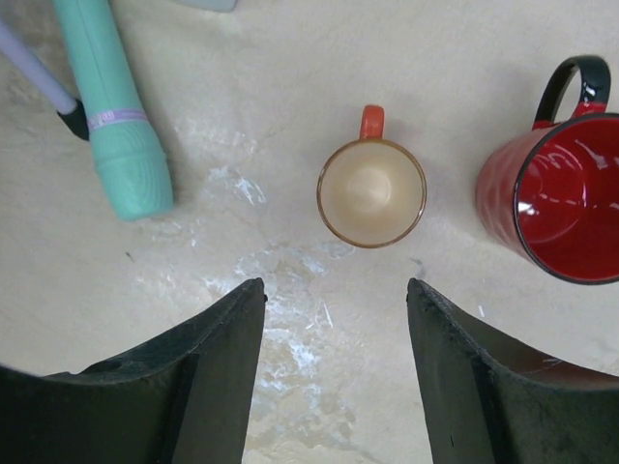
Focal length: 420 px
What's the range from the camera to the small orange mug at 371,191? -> 29 cm
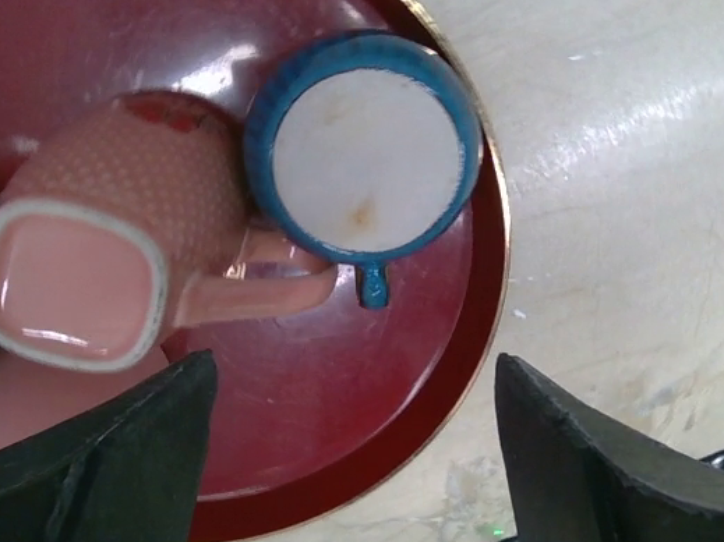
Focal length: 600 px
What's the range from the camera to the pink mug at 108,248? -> 16 cm
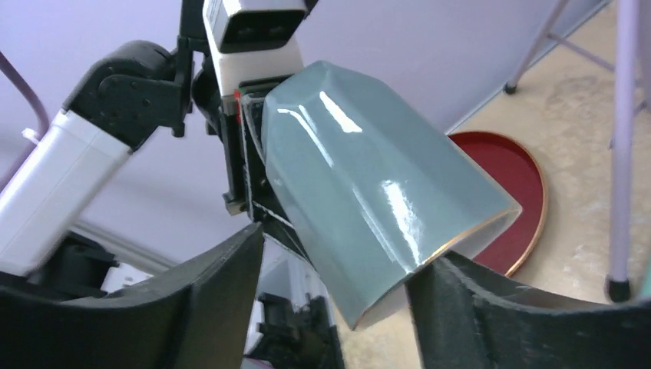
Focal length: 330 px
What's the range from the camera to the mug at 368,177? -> 13 cm
